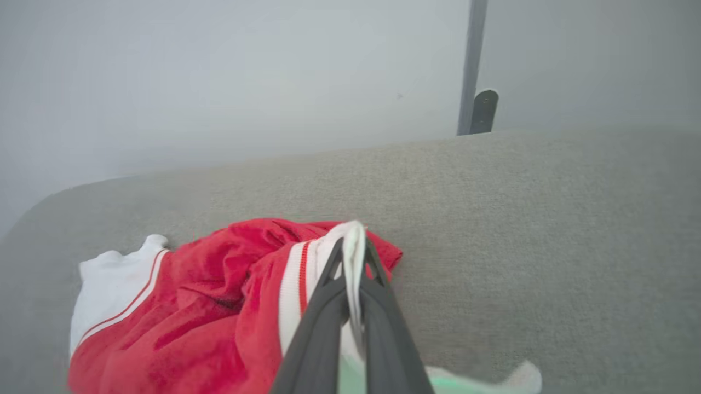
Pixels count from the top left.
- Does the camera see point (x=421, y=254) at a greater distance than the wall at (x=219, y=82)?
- no
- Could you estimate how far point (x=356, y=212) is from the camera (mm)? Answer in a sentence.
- The estimated depth of point (x=356, y=212) from the camera is 287 millimeters.
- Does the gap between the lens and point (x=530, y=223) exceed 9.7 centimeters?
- yes
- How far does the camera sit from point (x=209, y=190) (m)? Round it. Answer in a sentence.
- Looking through the camera, point (x=209, y=190) is about 0.37 meters away.
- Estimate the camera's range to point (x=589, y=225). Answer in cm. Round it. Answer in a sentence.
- The z-distance from the camera to point (x=589, y=225) is 23 centimeters.
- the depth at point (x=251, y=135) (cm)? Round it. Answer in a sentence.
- The camera sees point (x=251, y=135) at a depth of 53 centimeters.
